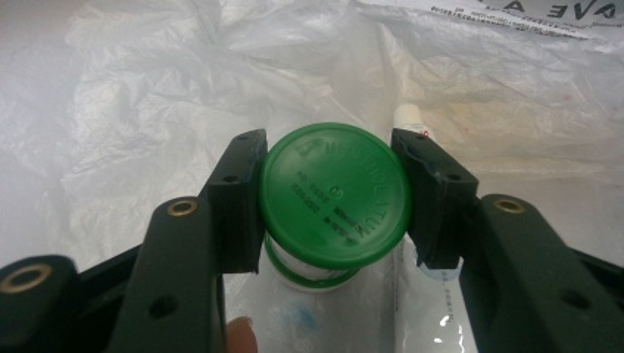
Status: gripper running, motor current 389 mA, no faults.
**Question:** Please report the distance between the lens and the point at (564, 130).
**Answer:** Approximately 17.2 centimetres.

**Question:** How far is the green-capped jar seen at (334, 194) to the point at (546, 58)?
**Answer:** Approximately 22.2 centimetres.

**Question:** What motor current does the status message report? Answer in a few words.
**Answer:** 389 mA

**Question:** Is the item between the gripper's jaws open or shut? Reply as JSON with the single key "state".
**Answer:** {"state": "shut"}

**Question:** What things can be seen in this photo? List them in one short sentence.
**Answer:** There is a green-lidded container, a white tube, a crinkled plastic bag, black gripper jaws and a fingertip.

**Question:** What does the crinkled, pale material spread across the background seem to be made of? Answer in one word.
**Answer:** Plastic

